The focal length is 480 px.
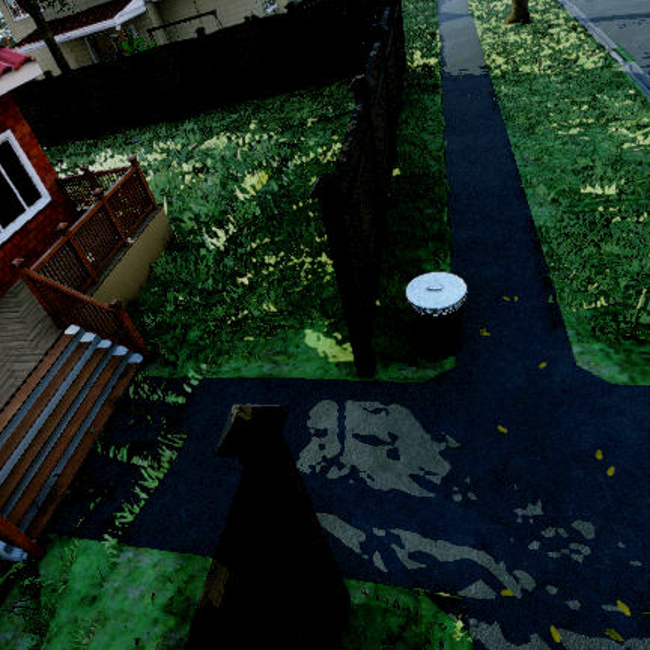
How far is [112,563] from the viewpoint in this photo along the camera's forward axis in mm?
4697

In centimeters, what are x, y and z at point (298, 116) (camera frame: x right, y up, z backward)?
(-80, 592, -1357)

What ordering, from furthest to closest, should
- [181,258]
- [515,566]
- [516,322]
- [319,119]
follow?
[319,119] > [181,258] > [516,322] > [515,566]

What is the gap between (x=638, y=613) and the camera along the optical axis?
3.88 m

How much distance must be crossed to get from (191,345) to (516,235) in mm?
5226

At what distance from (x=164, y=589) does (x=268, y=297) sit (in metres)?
4.32

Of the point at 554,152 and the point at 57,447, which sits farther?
the point at 554,152

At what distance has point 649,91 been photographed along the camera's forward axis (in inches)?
427

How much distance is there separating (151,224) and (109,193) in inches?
45.8

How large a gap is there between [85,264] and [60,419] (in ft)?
8.57

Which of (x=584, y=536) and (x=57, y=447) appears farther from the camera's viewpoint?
(x=57, y=447)

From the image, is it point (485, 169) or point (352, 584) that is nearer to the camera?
point (352, 584)

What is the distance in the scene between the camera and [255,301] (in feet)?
24.8

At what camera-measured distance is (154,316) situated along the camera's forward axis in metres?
7.90

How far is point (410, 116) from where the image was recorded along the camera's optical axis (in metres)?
12.2

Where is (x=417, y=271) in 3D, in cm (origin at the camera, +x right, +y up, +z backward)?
(136, 81, -748)

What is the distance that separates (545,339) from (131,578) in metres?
5.25

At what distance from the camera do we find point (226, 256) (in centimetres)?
863

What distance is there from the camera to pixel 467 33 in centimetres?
1692

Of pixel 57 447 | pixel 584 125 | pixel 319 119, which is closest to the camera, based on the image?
pixel 57 447

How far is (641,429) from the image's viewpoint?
16.4 feet

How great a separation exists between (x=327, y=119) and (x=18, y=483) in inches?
453

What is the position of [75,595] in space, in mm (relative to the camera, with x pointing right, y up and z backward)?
(-2447, -2642, -4509)
